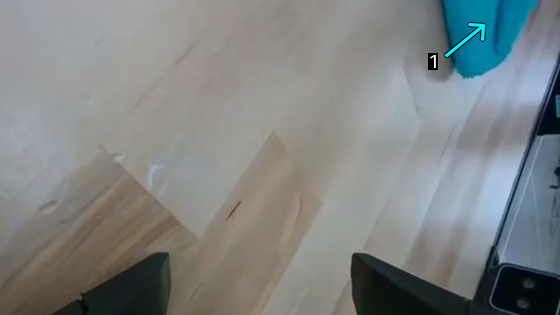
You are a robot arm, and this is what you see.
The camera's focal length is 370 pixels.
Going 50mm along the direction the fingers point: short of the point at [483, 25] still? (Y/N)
Y.
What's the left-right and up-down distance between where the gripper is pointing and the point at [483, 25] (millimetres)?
130mm to the right and 77mm up to line up with the point at [483, 25].
